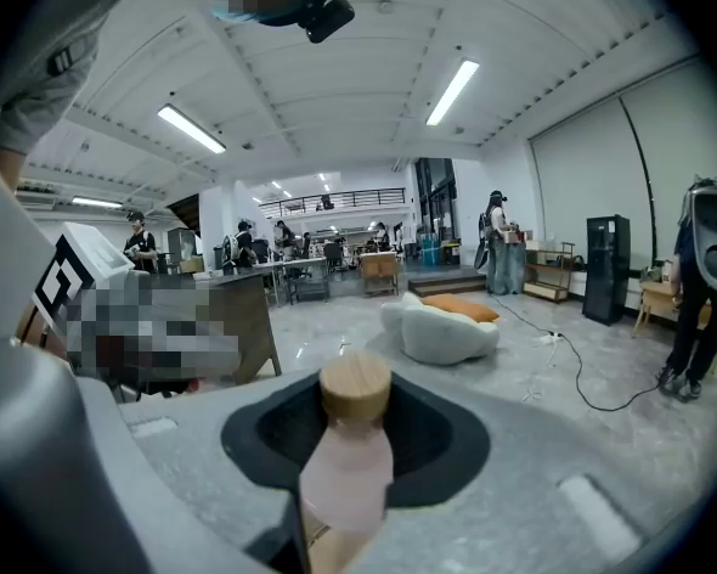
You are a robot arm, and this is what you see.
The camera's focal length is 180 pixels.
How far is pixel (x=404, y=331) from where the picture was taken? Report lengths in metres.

about 1.196 metres

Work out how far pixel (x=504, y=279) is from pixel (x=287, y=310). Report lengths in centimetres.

about 363.9 centimetres

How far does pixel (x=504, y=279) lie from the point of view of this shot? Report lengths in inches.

about 97.5 inches

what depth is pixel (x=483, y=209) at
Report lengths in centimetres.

about 351.2 centimetres

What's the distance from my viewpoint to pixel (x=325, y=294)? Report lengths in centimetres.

about 346.6 centimetres

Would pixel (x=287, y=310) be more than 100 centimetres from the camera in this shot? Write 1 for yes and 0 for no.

1

